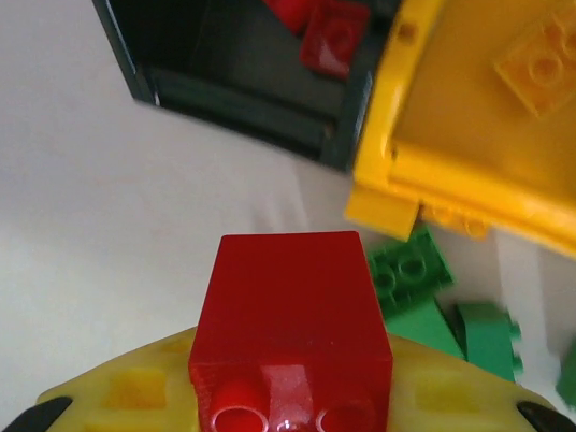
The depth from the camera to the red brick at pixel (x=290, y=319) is 0.071 metres.
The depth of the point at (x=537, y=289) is 0.216 metres.
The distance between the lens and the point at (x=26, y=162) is 0.274 metres.
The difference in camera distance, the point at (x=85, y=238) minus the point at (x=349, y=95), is 0.115 metres.
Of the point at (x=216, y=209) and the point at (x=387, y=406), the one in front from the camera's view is the point at (x=387, y=406).
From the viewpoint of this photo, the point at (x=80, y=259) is 0.275 metres away.
